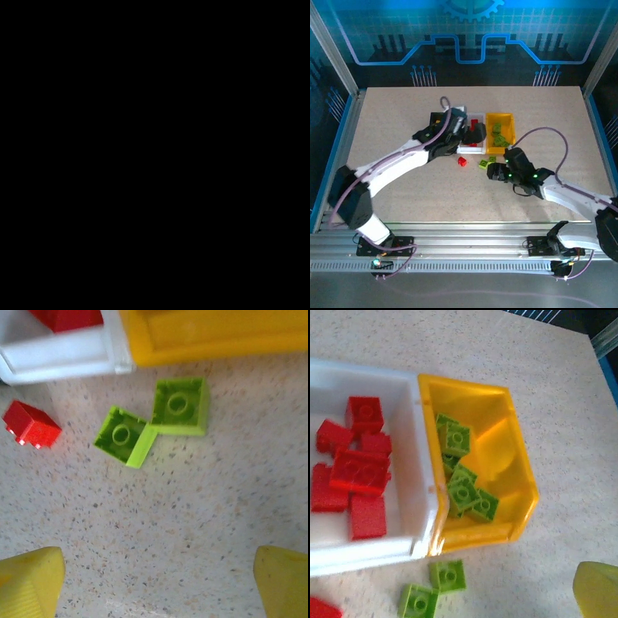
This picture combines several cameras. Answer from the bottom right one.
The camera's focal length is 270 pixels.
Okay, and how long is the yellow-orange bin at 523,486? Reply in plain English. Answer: The true length of the yellow-orange bin at 523,486, not its pixel size, is 0.181 m.
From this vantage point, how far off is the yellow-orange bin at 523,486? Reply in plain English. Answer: In camera coordinates, the yellow-orange bin at 523,486 has a depth of 0.298 m.
